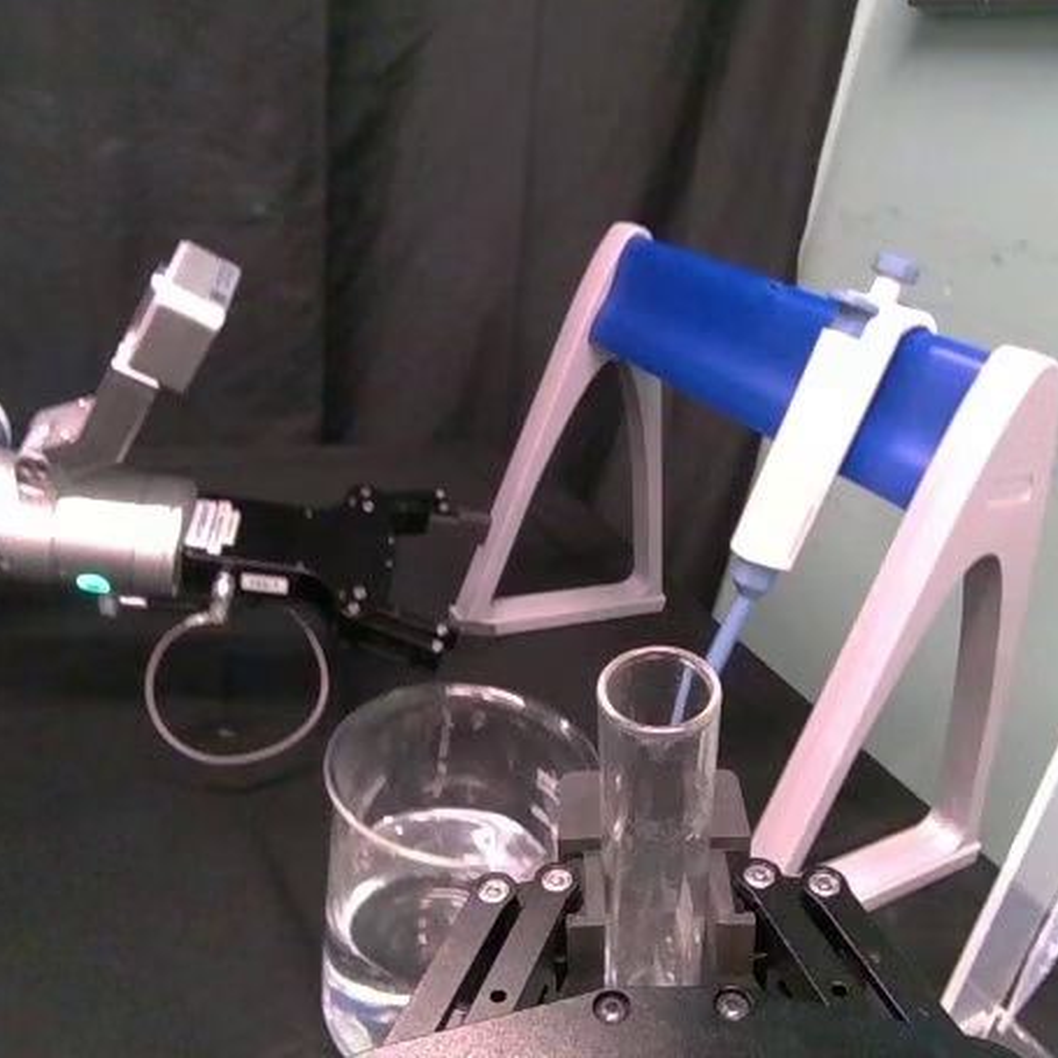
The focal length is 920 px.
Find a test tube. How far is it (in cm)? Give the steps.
Location: (656, 756)
Edges: (603, 816), (710, 816)
Size in pixels = 710 − 603 = 107 px
Actual size ≈ 1.6 cm
Depth = focal length × actual size / size in pixels = 920 × 1.6 / 107 = 13.8 cm
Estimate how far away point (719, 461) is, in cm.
107.1
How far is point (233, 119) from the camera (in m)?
0.737
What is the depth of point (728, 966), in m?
0.136
